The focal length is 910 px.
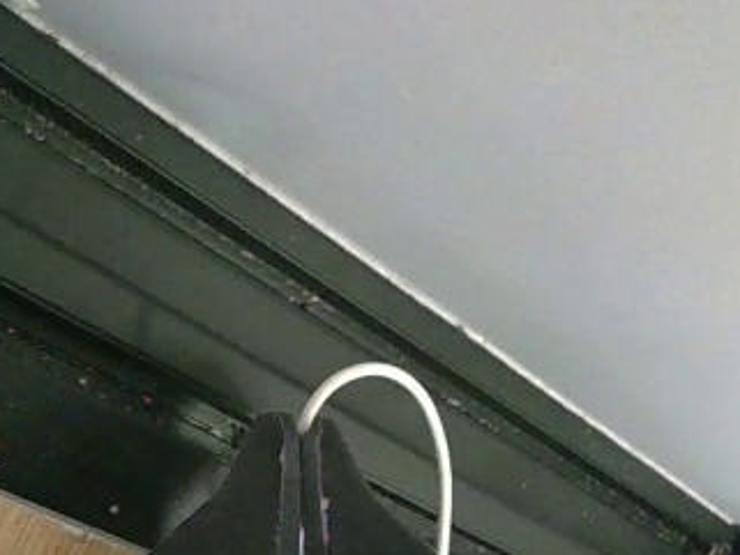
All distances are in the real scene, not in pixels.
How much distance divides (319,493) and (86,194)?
8.7cm

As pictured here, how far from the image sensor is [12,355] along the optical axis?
0.440 feet

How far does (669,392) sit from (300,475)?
0.134 m

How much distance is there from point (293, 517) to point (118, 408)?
59 millimetres

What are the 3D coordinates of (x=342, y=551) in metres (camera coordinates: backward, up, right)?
(-0.085, -0.026, -0.003)

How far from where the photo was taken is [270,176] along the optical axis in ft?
0.616

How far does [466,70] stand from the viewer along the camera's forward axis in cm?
12.8

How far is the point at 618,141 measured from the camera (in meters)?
0.131

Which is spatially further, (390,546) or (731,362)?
(731,362)

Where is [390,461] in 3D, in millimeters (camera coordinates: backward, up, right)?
(-207, -43, 3)

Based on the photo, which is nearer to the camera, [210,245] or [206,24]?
[206,24]

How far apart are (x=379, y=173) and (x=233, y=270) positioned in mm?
38

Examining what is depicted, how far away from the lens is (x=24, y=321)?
0.138 m

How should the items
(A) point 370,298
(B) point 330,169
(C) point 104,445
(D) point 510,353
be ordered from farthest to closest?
(D) point 510,353 > (A) point 370,298 > (B) point 330,169 > (C) point 104,445

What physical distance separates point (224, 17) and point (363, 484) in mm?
76

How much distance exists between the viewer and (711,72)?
0.369 ft

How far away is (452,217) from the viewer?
17.5 centimetres

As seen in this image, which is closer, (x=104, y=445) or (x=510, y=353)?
(x=104, y=445)

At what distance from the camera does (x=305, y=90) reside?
0.498ft

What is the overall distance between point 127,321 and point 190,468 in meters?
0.028

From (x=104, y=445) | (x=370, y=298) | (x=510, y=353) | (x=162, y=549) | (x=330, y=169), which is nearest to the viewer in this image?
(x=162, y=549)

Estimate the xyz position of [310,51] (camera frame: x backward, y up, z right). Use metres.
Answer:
(-0.140, 0.035, -0.010)

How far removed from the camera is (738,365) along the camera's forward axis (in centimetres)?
18.9
